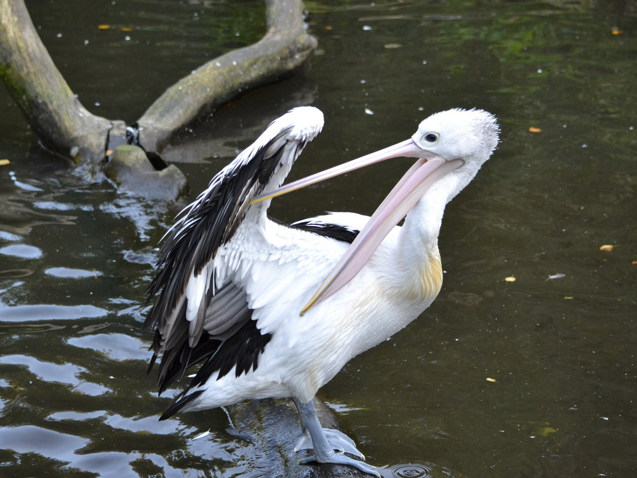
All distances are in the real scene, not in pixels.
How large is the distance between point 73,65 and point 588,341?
17.5 feet

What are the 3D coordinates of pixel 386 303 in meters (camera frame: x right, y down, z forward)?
(0.26, 0.25, 2.66)

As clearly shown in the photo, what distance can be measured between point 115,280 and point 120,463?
4.26 feet

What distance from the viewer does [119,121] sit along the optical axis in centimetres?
512

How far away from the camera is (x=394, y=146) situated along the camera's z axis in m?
2.50

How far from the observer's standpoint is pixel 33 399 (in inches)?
120

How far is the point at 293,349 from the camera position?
2563mm

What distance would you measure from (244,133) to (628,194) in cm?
298

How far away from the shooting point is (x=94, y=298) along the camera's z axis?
3.68 metres

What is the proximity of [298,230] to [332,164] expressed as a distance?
8.43ft

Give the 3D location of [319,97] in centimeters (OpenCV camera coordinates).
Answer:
(1, -129, 633)

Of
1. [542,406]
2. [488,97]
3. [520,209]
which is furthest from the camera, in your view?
[488,97]

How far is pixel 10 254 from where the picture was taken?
3.94 meters

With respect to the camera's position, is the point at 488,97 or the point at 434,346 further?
the point at 488,97

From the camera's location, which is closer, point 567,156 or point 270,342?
point 270,342

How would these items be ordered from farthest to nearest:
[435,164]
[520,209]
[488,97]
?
1. [488,97]
2. [520,209]
3. [435,164]

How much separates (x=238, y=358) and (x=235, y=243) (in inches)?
18.2

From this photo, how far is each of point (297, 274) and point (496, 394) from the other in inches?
50.5

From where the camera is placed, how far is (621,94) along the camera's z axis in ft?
20.4

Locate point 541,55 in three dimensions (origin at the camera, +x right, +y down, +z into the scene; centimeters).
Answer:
(230, -190, 716)

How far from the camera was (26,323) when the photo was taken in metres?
3.47

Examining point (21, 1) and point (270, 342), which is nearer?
point (270, 342)

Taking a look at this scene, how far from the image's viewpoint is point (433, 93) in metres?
6.27
